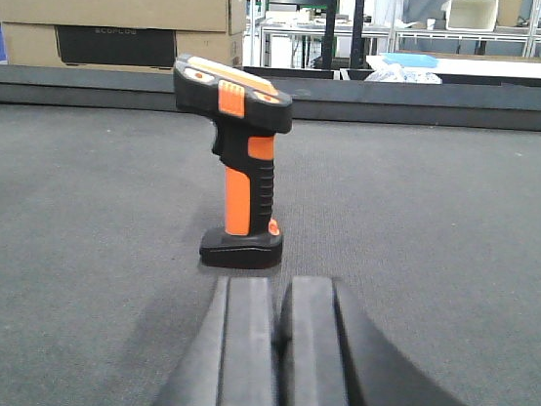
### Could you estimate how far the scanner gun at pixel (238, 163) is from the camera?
422 mm

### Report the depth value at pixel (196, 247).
483 mm

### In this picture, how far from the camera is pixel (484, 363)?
343 mm

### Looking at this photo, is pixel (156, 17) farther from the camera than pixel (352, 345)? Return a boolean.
true

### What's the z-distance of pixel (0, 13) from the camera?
983 mm

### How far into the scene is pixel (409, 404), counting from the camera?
73 mm

